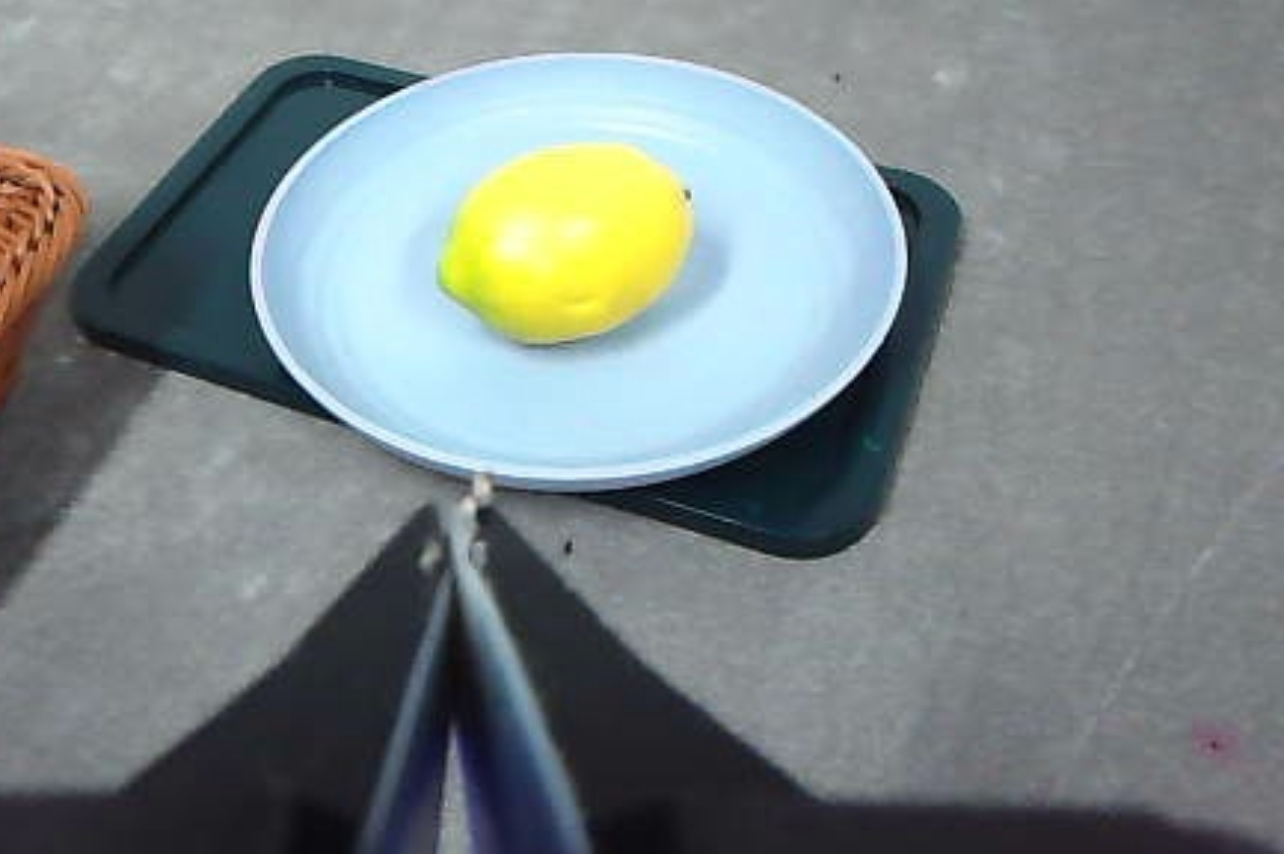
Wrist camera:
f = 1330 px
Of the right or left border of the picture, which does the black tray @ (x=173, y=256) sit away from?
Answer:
right
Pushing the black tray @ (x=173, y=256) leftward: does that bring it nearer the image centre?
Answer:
no
